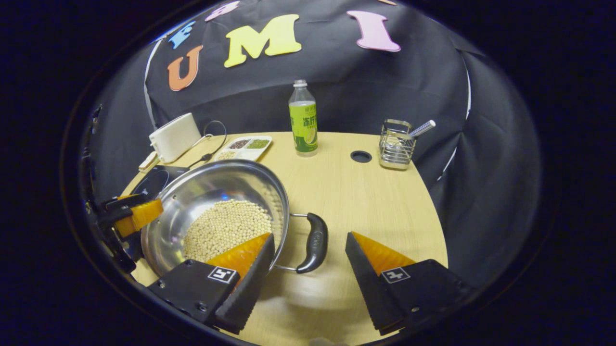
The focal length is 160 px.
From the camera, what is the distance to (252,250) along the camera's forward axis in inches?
4.23

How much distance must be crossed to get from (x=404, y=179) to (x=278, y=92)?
556 millimetres

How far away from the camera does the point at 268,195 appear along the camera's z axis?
0.237 meters

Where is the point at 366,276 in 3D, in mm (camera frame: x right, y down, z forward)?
(39, 76, 78)

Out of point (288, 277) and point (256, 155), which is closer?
point (288, 277)

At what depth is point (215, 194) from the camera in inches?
10.43

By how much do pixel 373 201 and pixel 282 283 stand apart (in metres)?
0.216

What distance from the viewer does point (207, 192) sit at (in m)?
0.259

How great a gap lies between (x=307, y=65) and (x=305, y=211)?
564 millimetres

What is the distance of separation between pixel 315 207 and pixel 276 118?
0.498 metres

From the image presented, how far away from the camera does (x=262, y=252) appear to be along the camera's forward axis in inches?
4.18

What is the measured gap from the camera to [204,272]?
0.192 feet

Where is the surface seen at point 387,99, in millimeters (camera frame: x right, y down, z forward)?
(309, -347, 481)

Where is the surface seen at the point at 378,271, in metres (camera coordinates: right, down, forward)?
(0.045, 0.069, 0.074)

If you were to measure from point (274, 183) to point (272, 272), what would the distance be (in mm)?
148

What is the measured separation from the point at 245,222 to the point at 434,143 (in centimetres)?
80.5

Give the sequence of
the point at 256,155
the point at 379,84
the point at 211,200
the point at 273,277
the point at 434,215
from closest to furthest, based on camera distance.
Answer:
the point at 273,277 < the point at 434,215 < the point at 211,200 < the point at 256,155 < the point at 379,84

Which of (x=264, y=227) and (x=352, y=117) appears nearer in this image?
(x=264, y=227)

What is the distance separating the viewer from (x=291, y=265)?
18.2cm

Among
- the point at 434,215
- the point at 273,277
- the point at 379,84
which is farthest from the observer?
the point at 379,84

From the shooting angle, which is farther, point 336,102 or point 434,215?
point 336,102

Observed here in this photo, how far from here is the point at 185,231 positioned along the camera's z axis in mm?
201

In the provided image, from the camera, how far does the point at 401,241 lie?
18.9cm
